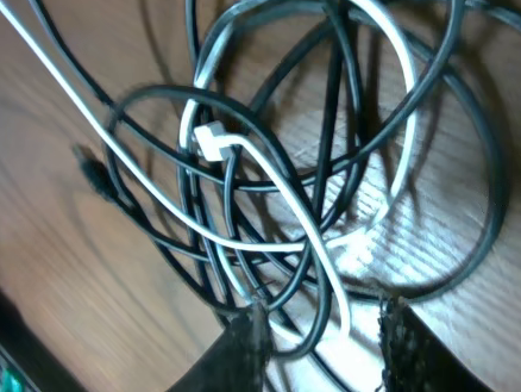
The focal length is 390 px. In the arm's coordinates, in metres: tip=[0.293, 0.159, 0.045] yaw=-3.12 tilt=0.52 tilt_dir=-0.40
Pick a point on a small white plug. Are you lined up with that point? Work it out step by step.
Small white plug: pixel (217, 153)
Spot straight below the gripper: (389, 261)
Offset right in the image ≈ -0.061 m
Offset up in the image ≈ 0.039 m
Image right, in the arm's axes = (cos(yaw), sin(yaw)) = (cos(-3.12), sin(-3.12)) = (-1.000, -0.022)
Image up, in the arm's axes = (-sin(yaw), cos(yaw)) = (0.022, -1.000)
Move = offset right × image right + offset up × image up = -0.061 × (-1.000, -0.022) + 0.039 × (0.022, -1.000) = (0.062, -0.038) m
Target = tip + move = (0.293, 0.159) + (0.062, -0.038) = (0.355, 0.121) m
Distance to move = √(0.062² + (-0.038)²) = 0.073 m
Lined up (within 0.02 m)? 0.073 ≥ 0.02, so no
